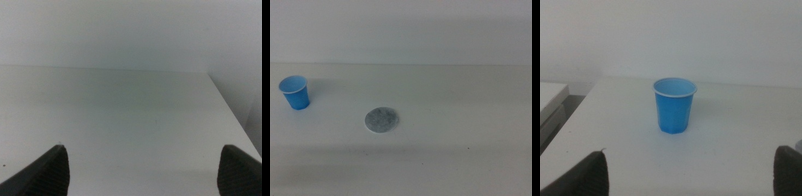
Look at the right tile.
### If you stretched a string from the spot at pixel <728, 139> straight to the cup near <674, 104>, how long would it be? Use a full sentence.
The segment joining the spot at pixel <728, 139> and the cup near <674, 104> has a length of 11.1 cm.

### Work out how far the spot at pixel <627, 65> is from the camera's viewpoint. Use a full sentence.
The spot at pixel <627, 65> has a depth from the camera of 65.4 cm.

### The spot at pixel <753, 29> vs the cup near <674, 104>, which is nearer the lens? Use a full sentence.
Looking at the spot at pixel <753, 29> and the cup near <674, 104>, what sits nearer the lens is the cup near <674, 104>.

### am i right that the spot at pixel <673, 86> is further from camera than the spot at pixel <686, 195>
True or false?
true

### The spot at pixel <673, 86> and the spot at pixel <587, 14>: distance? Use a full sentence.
The spot at pixel <673, 86> and the spot at pixel <587, 14> are 28.5 cm apart.

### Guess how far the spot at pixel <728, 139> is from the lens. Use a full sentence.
The depth at the spot at pixel <728, 139> is 44.9 cm.

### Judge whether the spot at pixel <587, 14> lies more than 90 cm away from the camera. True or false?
false

